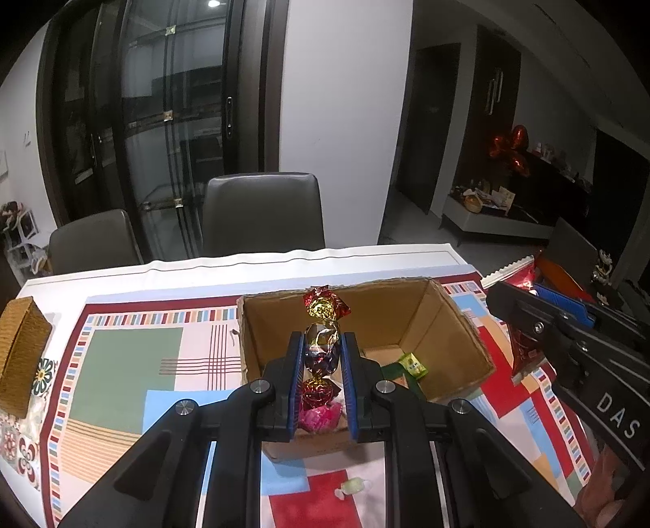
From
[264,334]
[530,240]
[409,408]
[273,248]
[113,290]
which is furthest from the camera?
[530,240]

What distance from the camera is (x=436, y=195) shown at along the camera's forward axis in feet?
7.846

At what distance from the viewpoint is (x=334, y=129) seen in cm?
102.2

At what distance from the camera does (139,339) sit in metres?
0.342

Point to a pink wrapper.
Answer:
[319, 418]

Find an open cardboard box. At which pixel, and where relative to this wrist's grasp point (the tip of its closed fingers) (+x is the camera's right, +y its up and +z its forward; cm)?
[454,325], offset (15.2, -2.1, 12.4)

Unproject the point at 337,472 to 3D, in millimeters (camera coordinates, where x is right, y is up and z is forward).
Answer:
(18, -233, 230)

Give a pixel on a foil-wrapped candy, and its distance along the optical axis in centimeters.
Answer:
(322, 337), 10.9 centimeters

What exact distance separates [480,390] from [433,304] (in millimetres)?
194

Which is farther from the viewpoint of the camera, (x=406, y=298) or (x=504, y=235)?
(x=504, y=235)

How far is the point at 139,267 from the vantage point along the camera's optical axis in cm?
49.3

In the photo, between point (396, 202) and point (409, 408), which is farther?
point (396, 202)

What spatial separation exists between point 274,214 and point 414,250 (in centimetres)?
42.8

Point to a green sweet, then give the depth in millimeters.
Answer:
(412, 363), 316 millimeters

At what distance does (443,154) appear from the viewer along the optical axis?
2158 mm

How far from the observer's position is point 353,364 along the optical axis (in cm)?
9.1

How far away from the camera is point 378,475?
226 millimetres

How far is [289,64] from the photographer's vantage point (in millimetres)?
783

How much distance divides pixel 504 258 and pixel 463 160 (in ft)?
3.480

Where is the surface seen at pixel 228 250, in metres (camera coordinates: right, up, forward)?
(-0.298, 0.082, 0.754)

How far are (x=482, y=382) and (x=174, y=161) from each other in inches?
57.27
